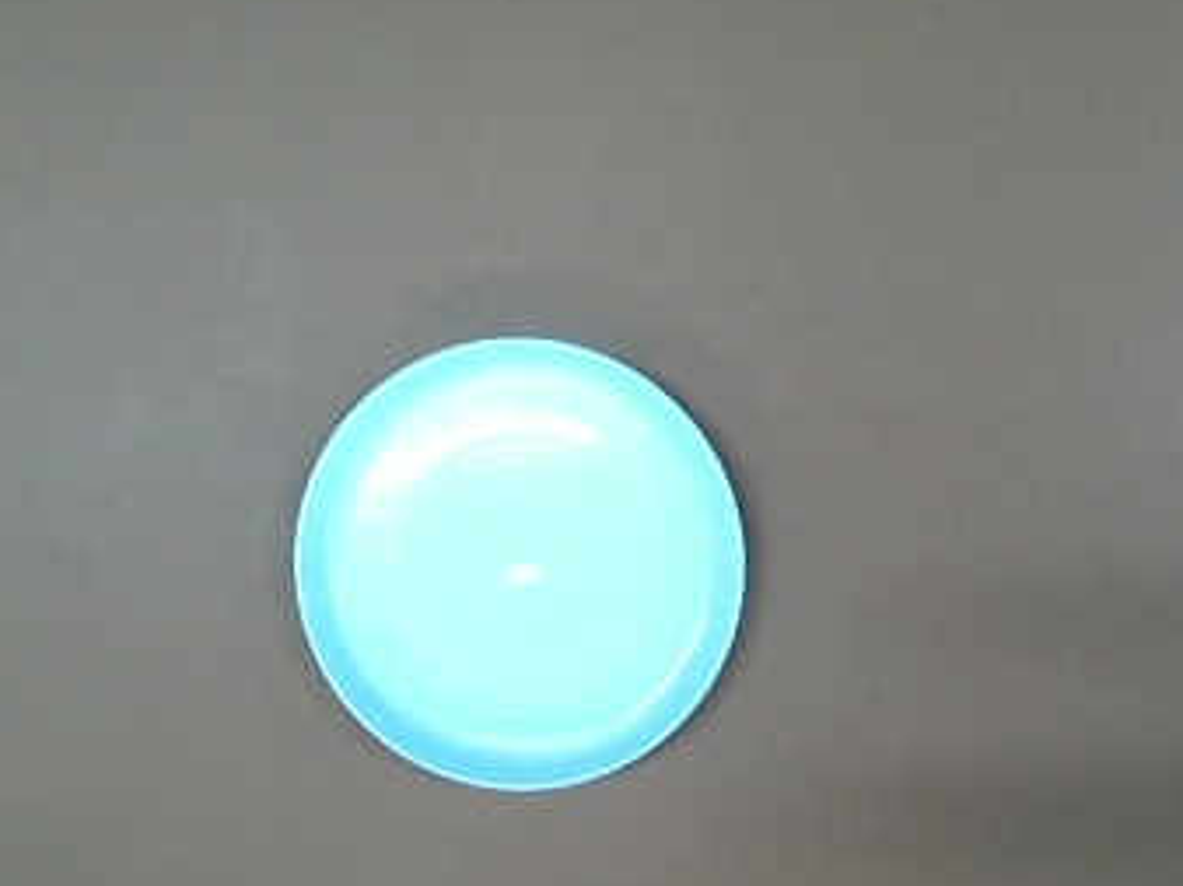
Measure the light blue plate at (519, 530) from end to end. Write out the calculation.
True size ≈ 18.7 cm
Opposite edges: (519, 337), (519, 789)
Apparent size = 789 − 337 = 452 px
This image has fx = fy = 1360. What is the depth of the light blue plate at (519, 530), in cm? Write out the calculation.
Depth = focal length × true size / apparent size = 1360 × 18.7 / 452 = 56.3 cm
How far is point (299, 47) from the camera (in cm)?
55.8
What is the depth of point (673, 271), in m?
0.56
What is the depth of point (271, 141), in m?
0.56
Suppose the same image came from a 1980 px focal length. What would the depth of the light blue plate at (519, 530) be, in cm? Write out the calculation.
Depth = focal length × true size / apparent size = 1980 × 18.7 / 452 = 81.9 cm
